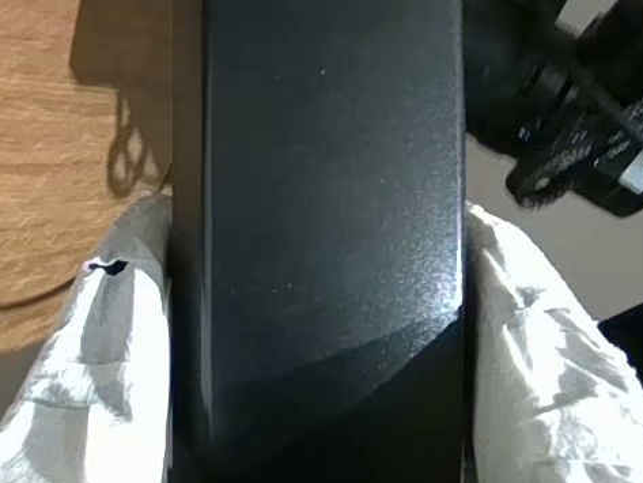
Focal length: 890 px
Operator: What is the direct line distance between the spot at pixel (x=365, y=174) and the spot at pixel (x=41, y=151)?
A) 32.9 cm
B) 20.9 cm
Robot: A
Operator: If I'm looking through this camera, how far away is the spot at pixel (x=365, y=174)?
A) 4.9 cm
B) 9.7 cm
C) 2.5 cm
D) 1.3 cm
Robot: B
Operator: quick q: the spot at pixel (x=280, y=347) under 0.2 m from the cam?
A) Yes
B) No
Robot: A
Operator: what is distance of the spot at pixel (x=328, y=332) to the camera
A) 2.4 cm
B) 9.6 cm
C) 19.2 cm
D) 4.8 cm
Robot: B
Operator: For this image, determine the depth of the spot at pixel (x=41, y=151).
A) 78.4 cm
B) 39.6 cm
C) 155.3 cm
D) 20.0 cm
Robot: B
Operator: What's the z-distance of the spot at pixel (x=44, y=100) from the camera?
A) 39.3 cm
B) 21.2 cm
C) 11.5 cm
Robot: A
